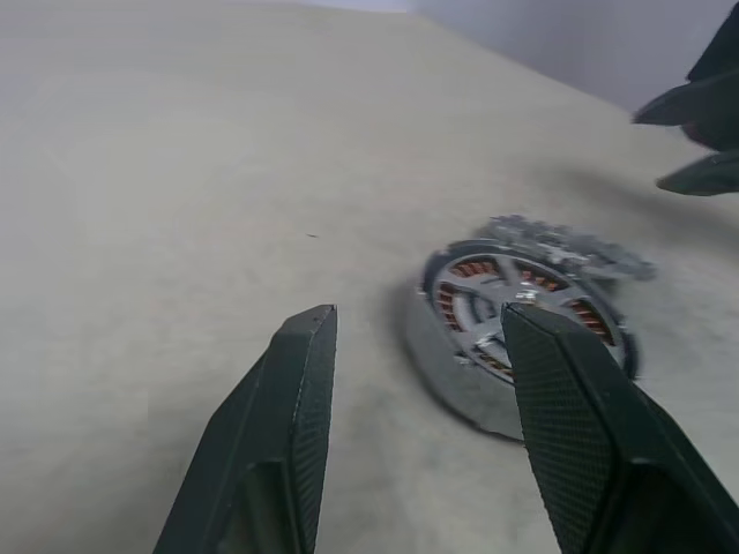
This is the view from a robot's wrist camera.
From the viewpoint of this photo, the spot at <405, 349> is 16.9 cm away.
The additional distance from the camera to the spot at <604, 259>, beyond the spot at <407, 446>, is 8.4 cm.
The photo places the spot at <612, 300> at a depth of 22.2 cm.
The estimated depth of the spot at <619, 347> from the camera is 16.5 cm.
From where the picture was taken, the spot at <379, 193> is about 25.7 cm away.
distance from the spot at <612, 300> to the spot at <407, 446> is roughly 14.3 cm
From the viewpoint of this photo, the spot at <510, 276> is 18.9 cm away.
